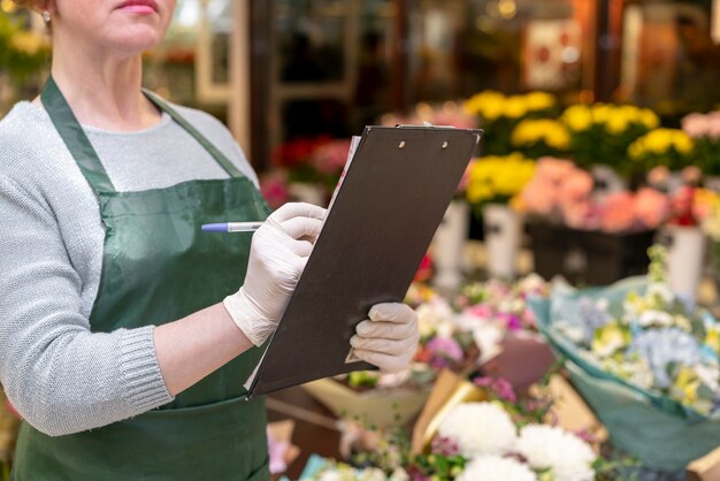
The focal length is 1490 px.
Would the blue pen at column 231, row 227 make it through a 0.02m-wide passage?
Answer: Yes
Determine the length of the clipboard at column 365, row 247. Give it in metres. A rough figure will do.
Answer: 0.3
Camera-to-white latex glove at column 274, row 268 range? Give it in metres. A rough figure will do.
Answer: 1.5
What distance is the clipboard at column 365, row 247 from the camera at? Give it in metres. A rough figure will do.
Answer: 1.5
